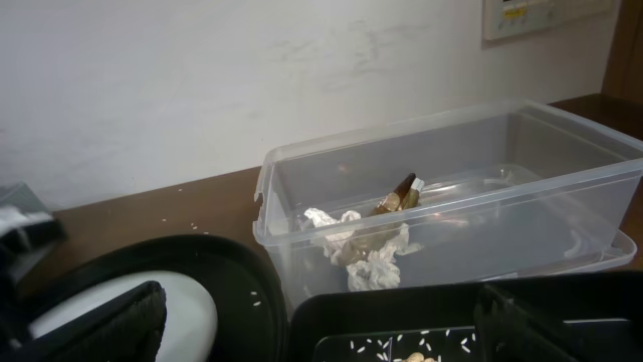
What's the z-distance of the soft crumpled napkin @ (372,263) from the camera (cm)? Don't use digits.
Twenty-six centimetres
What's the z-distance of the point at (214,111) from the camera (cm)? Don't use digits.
Fifty-eight centimetres
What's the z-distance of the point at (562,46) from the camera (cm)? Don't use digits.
Fifty-nine centimetres
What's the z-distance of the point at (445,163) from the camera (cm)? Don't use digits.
Forty-four centimetres
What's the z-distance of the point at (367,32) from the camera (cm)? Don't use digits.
Fifty-four centimetres
